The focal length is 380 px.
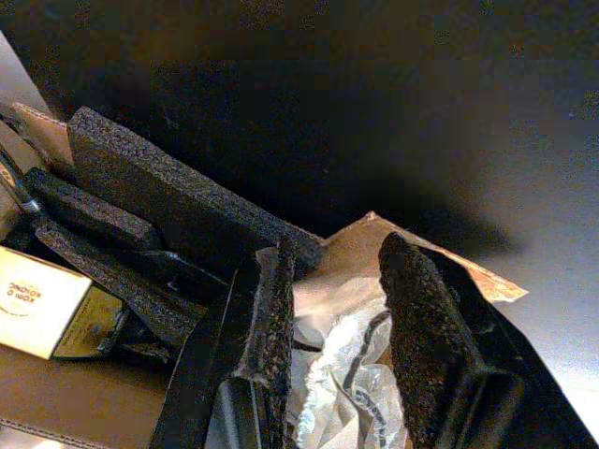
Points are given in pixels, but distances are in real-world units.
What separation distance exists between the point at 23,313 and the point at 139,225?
0.375 feet

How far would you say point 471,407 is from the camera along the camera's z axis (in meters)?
0.063

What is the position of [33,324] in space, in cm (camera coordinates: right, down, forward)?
(-21.8, 8.7, 30.9)

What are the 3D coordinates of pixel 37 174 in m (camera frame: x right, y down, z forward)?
(-0.236, -0.039, 0.341)

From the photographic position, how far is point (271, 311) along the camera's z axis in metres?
0.072

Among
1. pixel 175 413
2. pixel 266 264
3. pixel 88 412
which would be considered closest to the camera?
pixel 175 413

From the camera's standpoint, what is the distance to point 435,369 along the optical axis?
68mm

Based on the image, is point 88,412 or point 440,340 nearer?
point 440,340

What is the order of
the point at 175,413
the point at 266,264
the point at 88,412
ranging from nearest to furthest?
1. the point at 175,413
2. the point at 266,264
3. the point at 88,412

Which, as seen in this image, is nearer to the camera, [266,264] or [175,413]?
[175,413]

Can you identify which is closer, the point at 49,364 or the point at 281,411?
the point at 281,411

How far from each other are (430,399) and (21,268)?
0.358 metres

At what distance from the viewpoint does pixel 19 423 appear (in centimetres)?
25.6

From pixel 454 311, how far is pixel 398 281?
0.024m

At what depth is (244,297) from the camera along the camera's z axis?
7.4cm

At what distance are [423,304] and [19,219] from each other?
1.297 feet

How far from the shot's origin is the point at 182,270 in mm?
365

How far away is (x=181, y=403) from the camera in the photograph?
0.198 feet

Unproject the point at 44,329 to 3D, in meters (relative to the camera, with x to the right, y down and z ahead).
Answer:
(-0.210, 0.092, 0.310)

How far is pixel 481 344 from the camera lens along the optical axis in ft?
0.207

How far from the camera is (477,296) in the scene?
0.072 m

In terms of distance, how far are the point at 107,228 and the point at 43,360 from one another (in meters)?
0.124
